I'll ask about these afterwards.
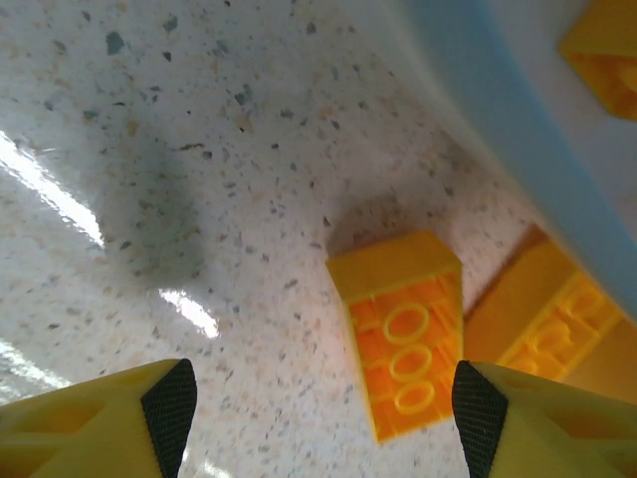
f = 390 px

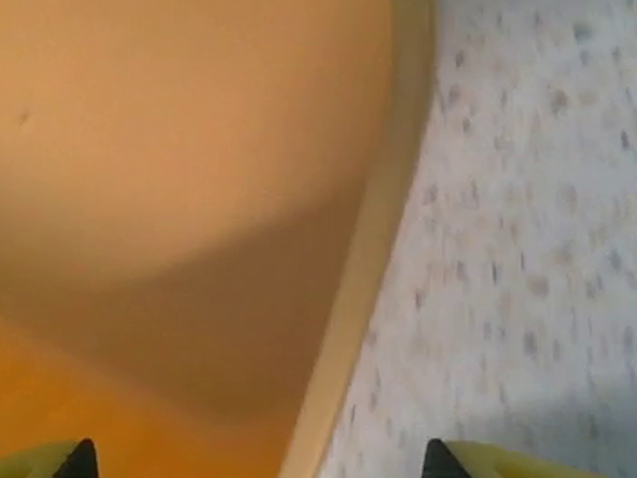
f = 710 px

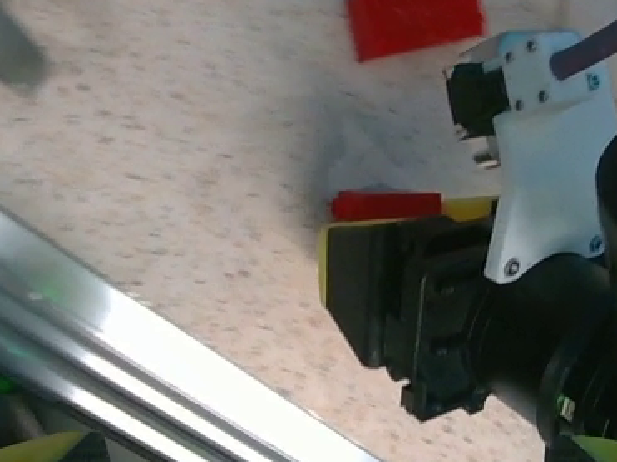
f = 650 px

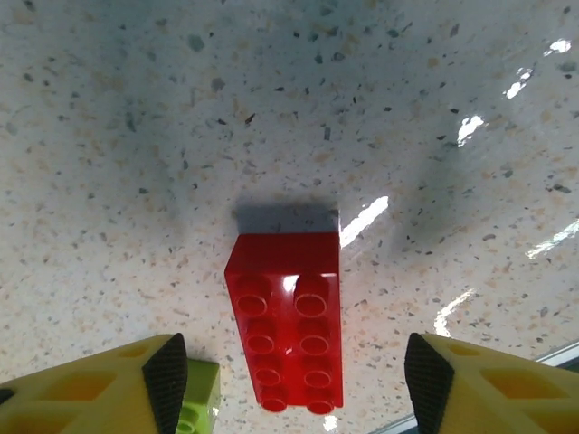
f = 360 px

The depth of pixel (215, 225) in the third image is 293 mm.
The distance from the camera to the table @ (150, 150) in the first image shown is 88 mm.
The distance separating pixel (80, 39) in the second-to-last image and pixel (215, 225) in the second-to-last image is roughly 96 mm.
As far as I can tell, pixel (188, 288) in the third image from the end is 192 mm from the camera.
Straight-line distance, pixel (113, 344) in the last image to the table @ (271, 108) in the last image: 124 mm.
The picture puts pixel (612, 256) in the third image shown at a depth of 121 mm.
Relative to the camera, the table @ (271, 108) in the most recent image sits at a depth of 90 mm.
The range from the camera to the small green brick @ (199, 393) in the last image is 139 mm.
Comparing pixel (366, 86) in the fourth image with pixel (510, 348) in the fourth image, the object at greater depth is pixel (510, 348) in the fourth image.
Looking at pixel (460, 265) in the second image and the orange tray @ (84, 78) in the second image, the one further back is the orange tray @ (84, 78) in the second image.
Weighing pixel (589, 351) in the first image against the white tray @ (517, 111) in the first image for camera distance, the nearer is the white tray @ (517, 111) in the first image.
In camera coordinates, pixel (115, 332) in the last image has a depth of 146 mm.
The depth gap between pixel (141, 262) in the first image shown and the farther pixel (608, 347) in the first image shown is 23 mm.
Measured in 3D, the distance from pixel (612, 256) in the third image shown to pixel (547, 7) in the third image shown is 269 mm.
